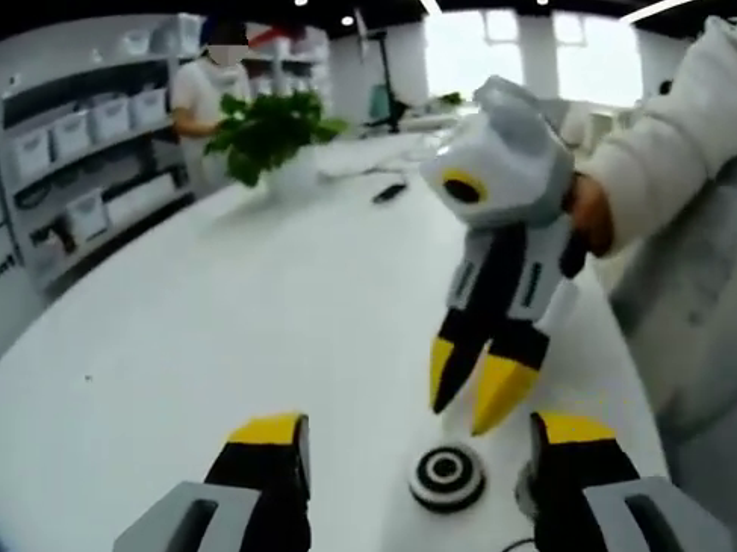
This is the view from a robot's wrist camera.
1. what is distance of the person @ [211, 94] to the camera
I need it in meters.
approx. 1.227 m
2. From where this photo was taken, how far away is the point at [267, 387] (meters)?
approx. 0.258 m
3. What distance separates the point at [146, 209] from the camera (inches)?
approx. 77.1 in
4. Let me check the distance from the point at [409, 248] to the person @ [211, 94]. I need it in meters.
approx. 1.404 m
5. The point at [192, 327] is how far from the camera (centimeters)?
approx. 36.2 cm
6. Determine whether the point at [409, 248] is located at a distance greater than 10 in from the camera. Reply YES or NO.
YES
